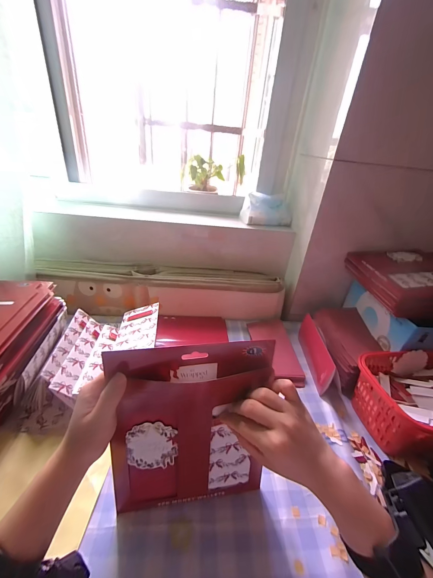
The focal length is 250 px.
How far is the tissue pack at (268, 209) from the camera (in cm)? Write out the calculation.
Edge pixels: (239, 213), (291, 216)
Real size ≈ 14.9 cm
Size in the image = √((291 - 239)² + (216 - 213)²) = 52 px
Depth = focal length × real size / size in the image = 250 × 14.9 / 52 = 71.6 cm
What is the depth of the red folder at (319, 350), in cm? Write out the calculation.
Edge pixels: (304, 316), (329, 385)
Real size ≈ 16.3 cm
Size in the image = √((329 - 304)² + (385 - 316)²) = 73 px
Depth = focal length × real size / size in the image = 250 × 16.3 / 73 = 55.8 cm
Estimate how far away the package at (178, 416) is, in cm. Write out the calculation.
Edge pixels: (187, 345), (187, 500)
Real size ≈ 19.3 cm
Size in the image = 500 - 345 = 155 px
Depth = focal length × real size / size in the image = 250 × 19.3 / 155 = 31.1 cm
